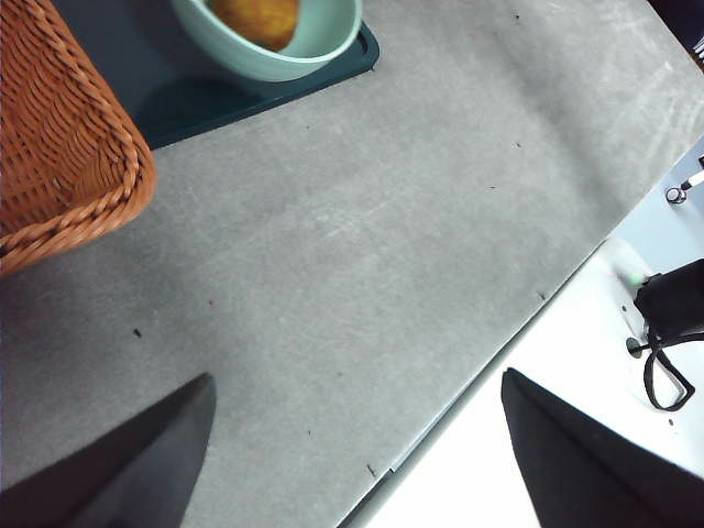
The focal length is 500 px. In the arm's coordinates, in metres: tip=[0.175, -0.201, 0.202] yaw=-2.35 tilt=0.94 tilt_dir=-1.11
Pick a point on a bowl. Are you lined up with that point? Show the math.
Bowl: at (328, 26)
Where the gripper would land if lowered vertically: (224, 471)
Error right in the picture ≈ 0.022 m
Error up in the picture ≈ 0.284 m
Picture right, in the arm's axes = (cos(yaw), sin(yaw)) = (cos(-2.35), sin(-2.35)) = (-0.703, -0.711)
Picture up, in the arm's axes = (-sin(yaw), cos(yaw)) = (0.711, -0.703)
Move = error right × picture right + error up × picture up = 0.022 × (-0.703, -0.711) + 0.284 × (0.711, -0.703) = (0.186, -0.215) m
Goal = tip + move = (0.175, -0.201) + (0.186, -0.215) = (0.361, -0.416) m
Distance to move = √(0.186² + (-0.215)²) = 0.284 m
Lined up (within 0.02 m)? 0.284 ≥ 0.02, so no
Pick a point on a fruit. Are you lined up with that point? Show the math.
Fruit: at (265, 22)
Where the gripper would land if lowered vertically: (224, 471)
Error right in the picture ≈ -0.022 m (measured in the arm's xy plane; from this camera angle, the point appears right of the landing spot)
Error up in the picture ≈ 0.268 m
Picture right, in the arm's axes = (cos(yaw), sin(yaw)) = (cos(-2.35), sin(-2.35)) = (-0.703, -0.711)
Picture up, in the arm's axes = (-sin(yaw), cos(yaw)) = (0.711, -0.703)
Move = error right × picture right + error up × picture up = -0.022 × (-0.703, -0.711) + 0.268 × (0.711, -0.703) = (0.206, -0.173) m
Goal = tip + move = (0.175, -0.201) + (0.206, -0.173) = (0.381, -0.374) m
Distance to move = √(0.206² + (-0.173)²) = 0.269 m
Lined up (within 0.02 m)? 0.269 ≥ 0.02, so no
